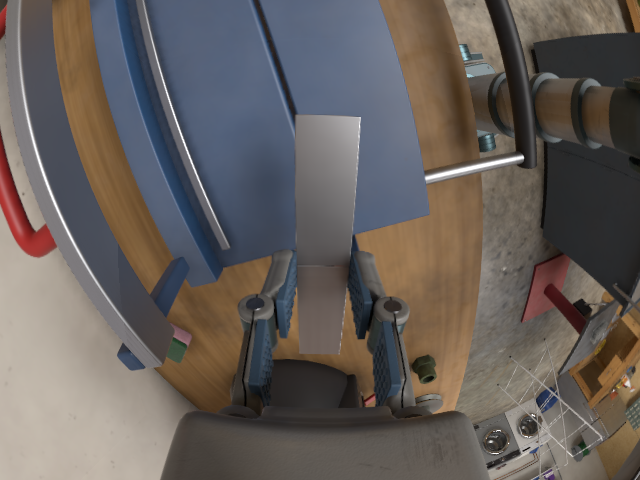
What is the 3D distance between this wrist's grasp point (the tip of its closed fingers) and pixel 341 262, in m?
0.017

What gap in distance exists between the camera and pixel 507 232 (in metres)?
1.266

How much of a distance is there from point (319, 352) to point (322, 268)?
0.076 metres

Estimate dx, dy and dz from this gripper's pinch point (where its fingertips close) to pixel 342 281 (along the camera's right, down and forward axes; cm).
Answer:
(1.2, 0.1, 1.4)

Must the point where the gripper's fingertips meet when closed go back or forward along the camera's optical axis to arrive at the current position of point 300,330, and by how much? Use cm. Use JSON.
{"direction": "forward", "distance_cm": 3.3}

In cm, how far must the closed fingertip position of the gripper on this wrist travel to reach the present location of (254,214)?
9.3

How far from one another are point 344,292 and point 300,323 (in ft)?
0.127

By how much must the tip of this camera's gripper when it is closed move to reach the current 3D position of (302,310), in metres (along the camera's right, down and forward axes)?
(-0.013, 0.022, 0.025)

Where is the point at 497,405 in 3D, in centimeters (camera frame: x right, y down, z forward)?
(250.4, 233.5, 248.7)

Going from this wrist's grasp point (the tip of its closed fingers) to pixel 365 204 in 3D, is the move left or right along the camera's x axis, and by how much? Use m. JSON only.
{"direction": "right", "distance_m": 0.033}

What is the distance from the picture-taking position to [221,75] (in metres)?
0.148

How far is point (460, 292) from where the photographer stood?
33.8cm

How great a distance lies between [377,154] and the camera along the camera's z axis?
0.578ft

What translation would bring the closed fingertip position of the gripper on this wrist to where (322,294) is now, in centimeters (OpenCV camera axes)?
(0.0, 1.0, 1.9)

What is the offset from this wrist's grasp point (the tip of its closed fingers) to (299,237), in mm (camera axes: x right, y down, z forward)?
(-12, -24, 1)

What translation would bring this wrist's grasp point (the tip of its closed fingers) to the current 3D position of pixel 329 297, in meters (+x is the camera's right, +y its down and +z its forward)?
(0.004, 0.012, 0.020)

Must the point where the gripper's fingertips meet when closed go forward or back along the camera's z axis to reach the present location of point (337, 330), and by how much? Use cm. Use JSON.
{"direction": "forward", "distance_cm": 3.3}

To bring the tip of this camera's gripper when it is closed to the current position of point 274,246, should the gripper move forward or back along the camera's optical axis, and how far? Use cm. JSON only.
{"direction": "forward", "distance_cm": 7.6}

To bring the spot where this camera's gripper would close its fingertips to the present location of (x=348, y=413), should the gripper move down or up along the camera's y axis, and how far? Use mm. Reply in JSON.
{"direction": "down", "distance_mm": 19}

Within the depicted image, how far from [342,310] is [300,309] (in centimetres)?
2.7
